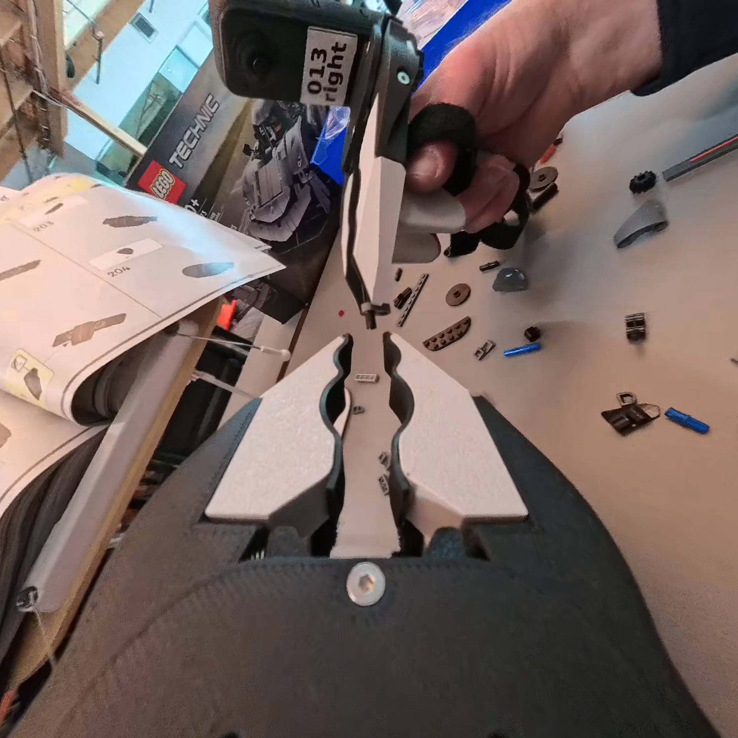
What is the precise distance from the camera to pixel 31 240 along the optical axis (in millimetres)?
252

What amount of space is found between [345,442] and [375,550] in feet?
0.340

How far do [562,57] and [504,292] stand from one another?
13.8cm

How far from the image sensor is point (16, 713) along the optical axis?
1.148 meters

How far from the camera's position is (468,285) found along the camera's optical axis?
0.287m

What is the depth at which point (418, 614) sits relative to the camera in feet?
0.150

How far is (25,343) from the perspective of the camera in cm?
20.4

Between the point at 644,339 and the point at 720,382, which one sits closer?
the point at 720,382

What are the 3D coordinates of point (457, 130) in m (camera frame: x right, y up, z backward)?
(0.041, 0.112, -0.145)

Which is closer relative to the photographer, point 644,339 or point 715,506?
point 715,506

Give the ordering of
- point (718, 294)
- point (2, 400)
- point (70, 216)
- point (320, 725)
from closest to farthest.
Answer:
point (320, 725)
point (718, 294)
point (2, 400)
point (70, 216)

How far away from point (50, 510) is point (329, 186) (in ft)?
1.799

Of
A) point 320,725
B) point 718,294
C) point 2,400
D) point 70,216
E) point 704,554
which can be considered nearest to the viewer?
point 320,725

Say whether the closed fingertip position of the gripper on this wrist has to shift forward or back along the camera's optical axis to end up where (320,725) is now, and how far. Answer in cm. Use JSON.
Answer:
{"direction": "back", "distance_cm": 11.5}

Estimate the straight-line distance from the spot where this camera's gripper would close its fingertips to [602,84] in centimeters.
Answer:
19.6

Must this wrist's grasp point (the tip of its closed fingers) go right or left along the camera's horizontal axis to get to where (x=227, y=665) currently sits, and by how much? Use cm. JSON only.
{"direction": "left", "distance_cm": 1.9}

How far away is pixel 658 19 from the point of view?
153 mm

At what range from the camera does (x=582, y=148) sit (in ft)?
0.855

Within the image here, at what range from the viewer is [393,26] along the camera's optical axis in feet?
0.486

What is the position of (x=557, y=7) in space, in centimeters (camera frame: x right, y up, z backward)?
(9.3, 17.8, -15.3)

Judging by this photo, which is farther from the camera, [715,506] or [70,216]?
[70,216]

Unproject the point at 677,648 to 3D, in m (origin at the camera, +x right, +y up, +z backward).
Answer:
(0.127, -0.115, -0.127)

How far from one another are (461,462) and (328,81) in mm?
239

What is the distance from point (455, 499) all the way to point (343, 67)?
0.247 m

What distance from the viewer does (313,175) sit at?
1.693 ft

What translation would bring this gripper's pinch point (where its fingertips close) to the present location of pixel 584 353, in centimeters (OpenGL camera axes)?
(13.7, -0.5, -4.5)

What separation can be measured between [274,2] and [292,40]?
1.5 cm
